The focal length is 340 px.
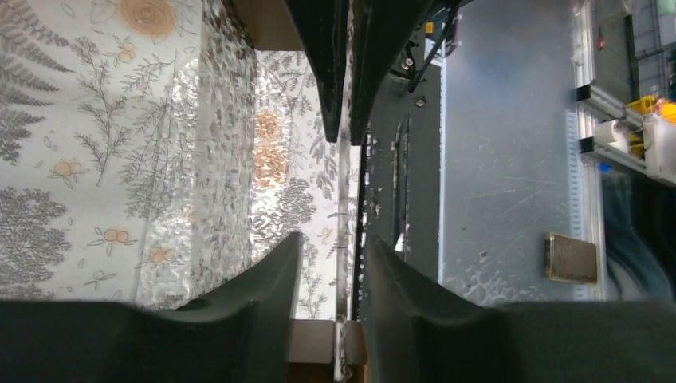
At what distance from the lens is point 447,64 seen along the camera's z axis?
1.634 ft

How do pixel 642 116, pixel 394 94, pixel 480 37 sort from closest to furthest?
pixel 394 94 < pixel 480 37 < pixel 642 116

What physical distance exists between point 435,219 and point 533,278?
235 mm

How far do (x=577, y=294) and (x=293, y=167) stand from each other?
58.0 cm

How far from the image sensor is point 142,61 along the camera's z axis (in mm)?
296

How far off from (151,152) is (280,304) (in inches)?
9.85

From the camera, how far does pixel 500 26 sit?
1.915ft

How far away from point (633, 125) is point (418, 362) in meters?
0.952

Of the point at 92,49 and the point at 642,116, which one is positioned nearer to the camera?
the point at 92,49

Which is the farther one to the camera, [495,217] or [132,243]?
[495,217]

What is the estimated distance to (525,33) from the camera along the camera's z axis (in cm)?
62.4

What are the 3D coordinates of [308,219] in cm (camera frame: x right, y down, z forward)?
(-3.2, 2.6, 35.9)

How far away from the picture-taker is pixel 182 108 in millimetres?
307

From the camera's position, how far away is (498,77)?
0.561 metres

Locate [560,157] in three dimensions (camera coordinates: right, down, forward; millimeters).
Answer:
(413, -70, 634)

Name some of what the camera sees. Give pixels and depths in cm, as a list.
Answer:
- bare metal plate (510,159): 55.0 cm

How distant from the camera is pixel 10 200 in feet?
0.794

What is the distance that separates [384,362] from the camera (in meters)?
0.099
